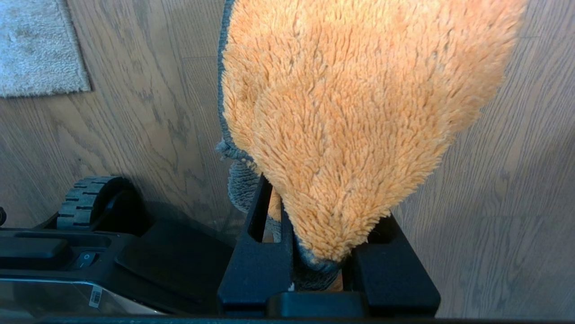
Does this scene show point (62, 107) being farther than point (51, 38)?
Yes

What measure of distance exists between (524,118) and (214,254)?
0.532 metres

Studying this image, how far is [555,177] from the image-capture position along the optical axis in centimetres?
47.8

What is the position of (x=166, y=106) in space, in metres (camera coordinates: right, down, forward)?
(-0.194, -0.088, 0.464)

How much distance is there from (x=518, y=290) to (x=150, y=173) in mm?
786

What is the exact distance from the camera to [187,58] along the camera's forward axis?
427 millimetres

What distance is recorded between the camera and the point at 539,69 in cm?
40.2

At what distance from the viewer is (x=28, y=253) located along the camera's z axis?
0.332 m

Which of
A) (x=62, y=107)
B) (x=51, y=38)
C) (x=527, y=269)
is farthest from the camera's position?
(x=527, y=269)

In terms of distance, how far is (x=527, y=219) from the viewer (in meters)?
0.520

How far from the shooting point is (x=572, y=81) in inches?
16.03

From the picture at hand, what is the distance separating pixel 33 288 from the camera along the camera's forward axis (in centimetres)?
31.1

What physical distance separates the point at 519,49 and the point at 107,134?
0.646 meters

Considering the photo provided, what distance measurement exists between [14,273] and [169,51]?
32.9 centimetres

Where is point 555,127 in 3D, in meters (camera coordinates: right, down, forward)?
(0.416, -0.052, 0.439)

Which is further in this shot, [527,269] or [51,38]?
[527,269]

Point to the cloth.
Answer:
(351, 117)

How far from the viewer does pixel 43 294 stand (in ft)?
1.032
